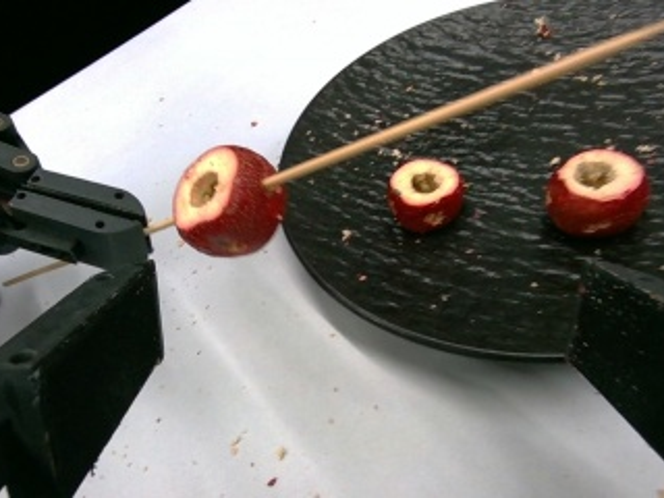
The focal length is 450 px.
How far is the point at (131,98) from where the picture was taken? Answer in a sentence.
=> Seen from the camera, the point at (131,98) lies at a depth of 37.1cm.
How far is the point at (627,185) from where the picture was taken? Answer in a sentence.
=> Seen from the camera, the point at (627,185) lies at a depth of 14.8cm.
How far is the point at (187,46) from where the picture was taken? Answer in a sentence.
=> Seen from the camera, the point at (187,46) lies at a depth of 40.0cm.
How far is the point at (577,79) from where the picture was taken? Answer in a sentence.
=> Seen from the camera, the point at (577,79) lies at a depth of 21.0cm.
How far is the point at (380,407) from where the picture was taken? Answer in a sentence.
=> Seen from the camera, the point at (380,407) lies at a depth of 15.8cm.
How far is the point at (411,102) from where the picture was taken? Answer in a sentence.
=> Seen from the camera, the point at (411,102) lies at a depth of 23.5cm.
